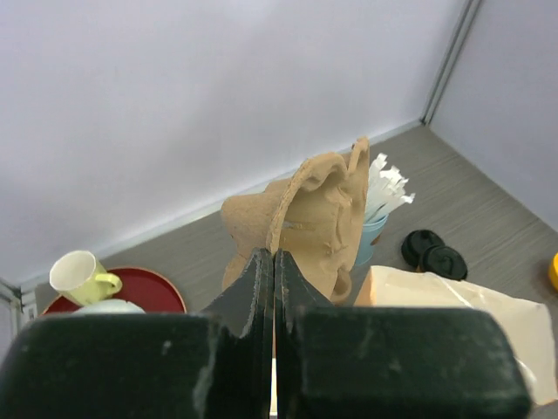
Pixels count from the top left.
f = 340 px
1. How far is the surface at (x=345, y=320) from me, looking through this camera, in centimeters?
Around 3.4cm.
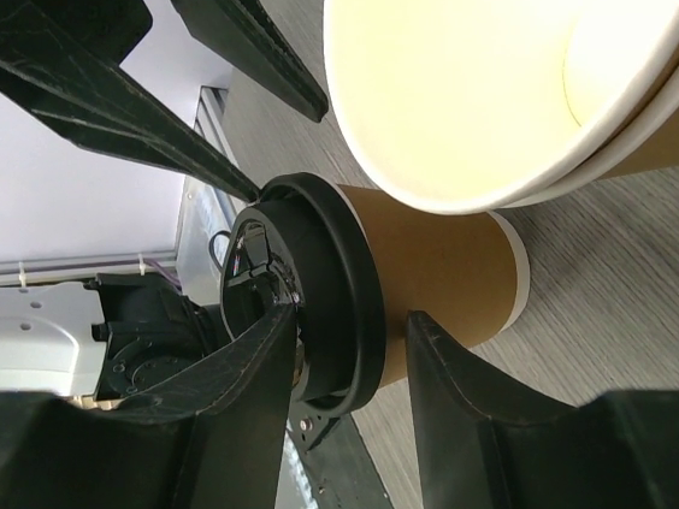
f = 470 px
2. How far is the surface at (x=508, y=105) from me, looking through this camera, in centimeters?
Around 14.4cm.
